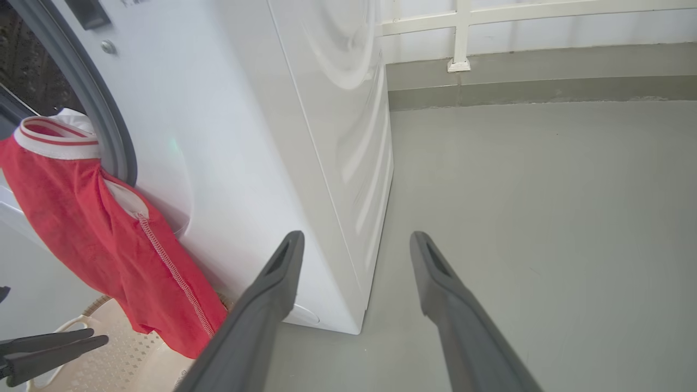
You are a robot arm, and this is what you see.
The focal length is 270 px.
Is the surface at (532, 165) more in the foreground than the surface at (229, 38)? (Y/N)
N
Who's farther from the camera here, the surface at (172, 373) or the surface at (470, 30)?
The surface at (470, 30) sits farther back.
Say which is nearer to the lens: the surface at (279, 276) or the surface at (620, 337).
That would be the surface at (279, 276).
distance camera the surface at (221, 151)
The depth is 17.4 cm.
